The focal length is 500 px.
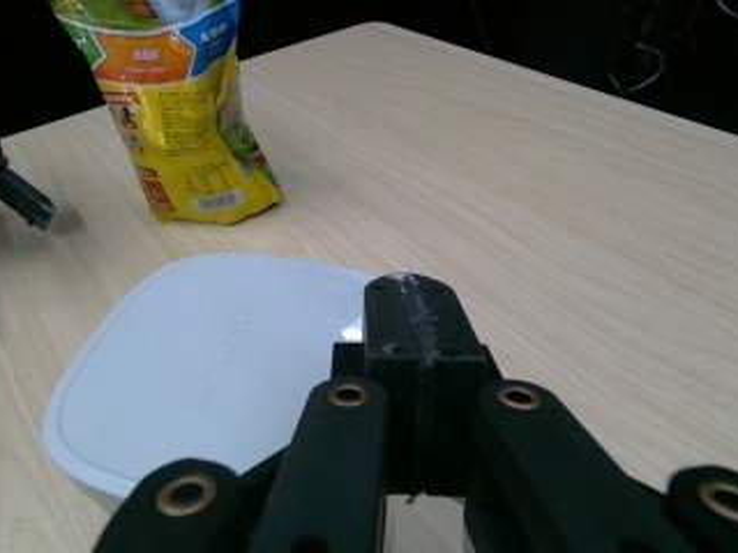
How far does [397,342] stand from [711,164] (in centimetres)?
40.0

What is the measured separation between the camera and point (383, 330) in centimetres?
8.7

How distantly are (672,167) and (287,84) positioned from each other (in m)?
0.366

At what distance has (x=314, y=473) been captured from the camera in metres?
0.057

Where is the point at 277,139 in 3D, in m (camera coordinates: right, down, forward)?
(-0.080, -0.120, 0.437)

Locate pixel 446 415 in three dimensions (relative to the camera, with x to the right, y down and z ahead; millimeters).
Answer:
(12, 22, 79)

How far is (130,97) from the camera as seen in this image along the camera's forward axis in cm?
29.0

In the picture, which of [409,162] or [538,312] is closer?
[538,312]

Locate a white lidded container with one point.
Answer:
(201, 355)

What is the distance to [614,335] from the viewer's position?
0.870ft

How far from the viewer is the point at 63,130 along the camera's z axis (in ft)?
1.551

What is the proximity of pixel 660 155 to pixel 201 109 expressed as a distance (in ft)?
1.111

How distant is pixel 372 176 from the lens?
386 mm

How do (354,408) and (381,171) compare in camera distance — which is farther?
(381,171)

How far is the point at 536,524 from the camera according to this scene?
0.175ft

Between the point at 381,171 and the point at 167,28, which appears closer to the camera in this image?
the point at 167,28

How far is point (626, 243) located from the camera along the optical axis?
12.50 inches

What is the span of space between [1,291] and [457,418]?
33.9cm
